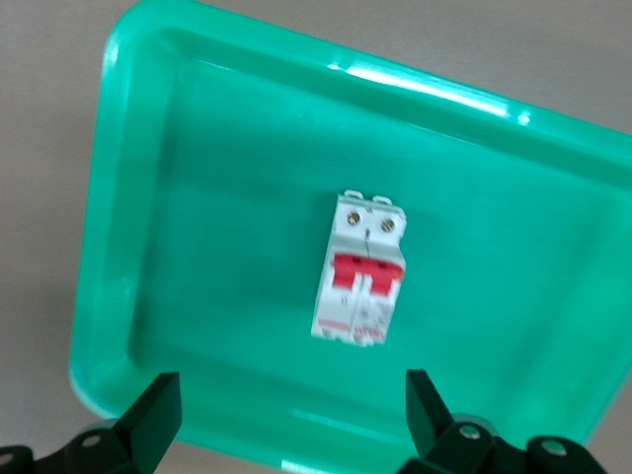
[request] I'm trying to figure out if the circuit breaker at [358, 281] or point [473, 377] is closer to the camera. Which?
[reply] the circuit breaker at [358, 281]
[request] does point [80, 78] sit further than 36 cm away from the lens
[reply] no
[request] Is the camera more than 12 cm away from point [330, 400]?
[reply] yes
